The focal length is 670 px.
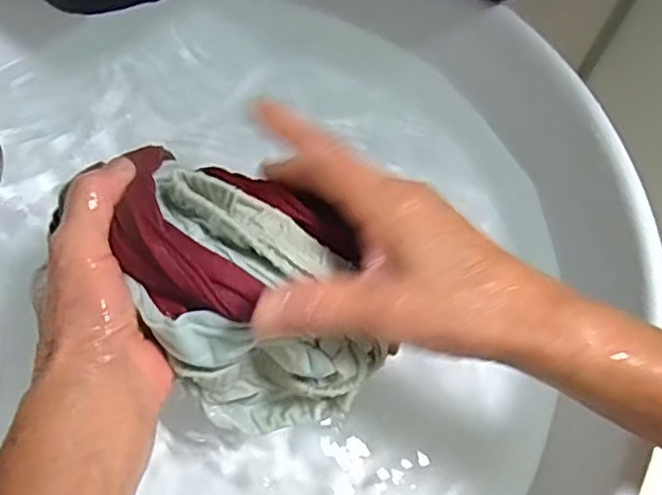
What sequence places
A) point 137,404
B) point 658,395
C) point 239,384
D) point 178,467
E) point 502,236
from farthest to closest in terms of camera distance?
point 502,236 > point 178,467 > point 239,384 > point 137,404 > point 658,395

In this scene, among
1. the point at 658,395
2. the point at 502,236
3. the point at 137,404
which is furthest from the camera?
the point at 502,236

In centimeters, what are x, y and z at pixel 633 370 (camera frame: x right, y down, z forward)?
(10.6, 4.4, 23.7)

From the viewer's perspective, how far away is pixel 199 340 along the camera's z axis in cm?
27.9

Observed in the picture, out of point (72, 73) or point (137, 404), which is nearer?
point (137, 404)

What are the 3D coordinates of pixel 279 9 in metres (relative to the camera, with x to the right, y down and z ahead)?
(-0.036, -0.165, 0.467)

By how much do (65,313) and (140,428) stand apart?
5.6 cm

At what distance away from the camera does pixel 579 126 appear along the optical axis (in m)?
0.377

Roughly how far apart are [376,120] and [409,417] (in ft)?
0.682

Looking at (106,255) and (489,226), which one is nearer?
(106,255)

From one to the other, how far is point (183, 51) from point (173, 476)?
0.287 metres

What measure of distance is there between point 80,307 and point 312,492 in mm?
175

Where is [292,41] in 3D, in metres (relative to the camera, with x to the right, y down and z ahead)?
(-0.027, -0.146, 0.475)

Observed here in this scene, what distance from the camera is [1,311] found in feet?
1.187

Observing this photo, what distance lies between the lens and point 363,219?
0.265 metres

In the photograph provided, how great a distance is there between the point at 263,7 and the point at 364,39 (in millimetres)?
75

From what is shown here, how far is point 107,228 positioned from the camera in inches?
11.12

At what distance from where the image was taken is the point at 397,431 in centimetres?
39.3

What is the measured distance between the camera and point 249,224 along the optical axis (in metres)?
0.286

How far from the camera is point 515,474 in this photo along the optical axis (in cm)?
35.1

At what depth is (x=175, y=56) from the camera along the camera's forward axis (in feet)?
1.551

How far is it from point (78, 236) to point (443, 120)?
26.8 cm

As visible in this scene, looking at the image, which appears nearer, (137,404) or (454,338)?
(454,338)
